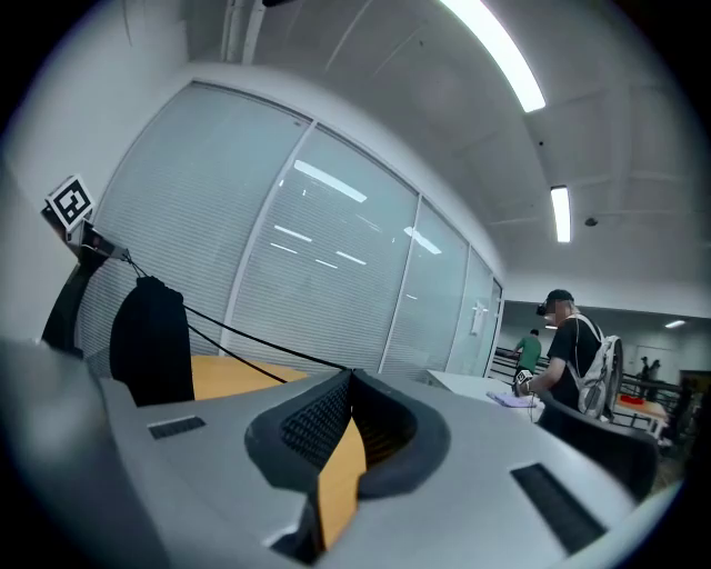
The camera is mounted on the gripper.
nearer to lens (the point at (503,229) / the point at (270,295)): The point at (270,295).
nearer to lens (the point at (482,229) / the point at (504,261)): The point at (482,229).
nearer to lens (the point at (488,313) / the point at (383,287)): The point at (383,287).
